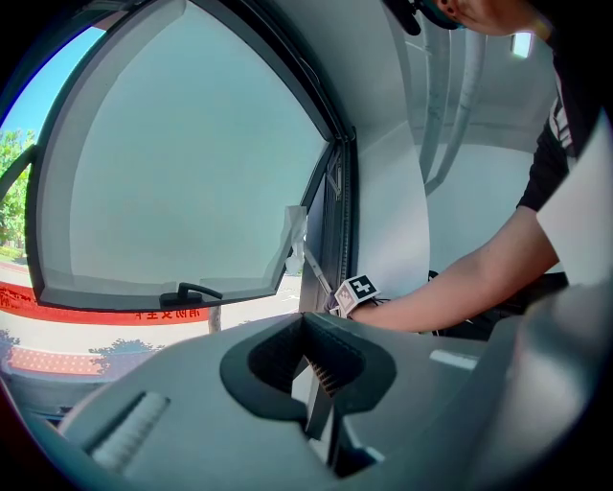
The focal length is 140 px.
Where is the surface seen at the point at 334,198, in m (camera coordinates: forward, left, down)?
(0.586, -0.123, -0.190)

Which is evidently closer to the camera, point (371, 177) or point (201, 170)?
point (201, 170)

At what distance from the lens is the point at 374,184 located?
1.753 feet

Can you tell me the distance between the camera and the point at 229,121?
287mm

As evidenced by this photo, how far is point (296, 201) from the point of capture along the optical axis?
1.995 feet

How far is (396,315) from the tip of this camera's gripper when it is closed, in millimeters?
252

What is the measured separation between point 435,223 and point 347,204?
1315 mm

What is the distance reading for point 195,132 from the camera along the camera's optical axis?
0.785ft

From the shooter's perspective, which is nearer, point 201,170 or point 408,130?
point 201,170

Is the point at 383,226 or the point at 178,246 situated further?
the point at 383,226

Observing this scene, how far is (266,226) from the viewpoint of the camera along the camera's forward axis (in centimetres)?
52.6

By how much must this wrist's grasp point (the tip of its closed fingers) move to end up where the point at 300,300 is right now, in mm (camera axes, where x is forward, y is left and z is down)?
(575, 34, 230)

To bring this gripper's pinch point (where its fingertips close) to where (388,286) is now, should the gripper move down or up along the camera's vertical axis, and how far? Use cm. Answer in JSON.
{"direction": "down", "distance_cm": 9.8}

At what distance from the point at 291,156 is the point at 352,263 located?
1.535 ft

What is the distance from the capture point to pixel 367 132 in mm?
570

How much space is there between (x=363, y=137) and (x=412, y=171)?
295 mm

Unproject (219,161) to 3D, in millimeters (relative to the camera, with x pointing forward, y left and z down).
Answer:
(317, 224, -214)

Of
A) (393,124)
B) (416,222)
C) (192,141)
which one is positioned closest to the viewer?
(192,141)

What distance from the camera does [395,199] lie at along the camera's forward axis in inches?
18.97

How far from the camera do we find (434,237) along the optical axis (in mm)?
1169

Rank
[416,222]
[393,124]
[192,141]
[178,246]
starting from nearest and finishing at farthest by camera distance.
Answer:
[192,141]
[178,246]
[416,222]
[393,124]

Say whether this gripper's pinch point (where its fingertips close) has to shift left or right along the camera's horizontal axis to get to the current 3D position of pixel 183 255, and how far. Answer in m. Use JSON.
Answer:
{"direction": "left", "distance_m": 0.333}

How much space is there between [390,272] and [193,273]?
24.78 inches

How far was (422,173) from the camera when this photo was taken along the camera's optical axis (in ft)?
3.618

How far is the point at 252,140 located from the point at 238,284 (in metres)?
0.483

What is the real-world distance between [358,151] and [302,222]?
0.428m

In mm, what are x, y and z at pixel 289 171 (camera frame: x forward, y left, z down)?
(520, 60, -277)
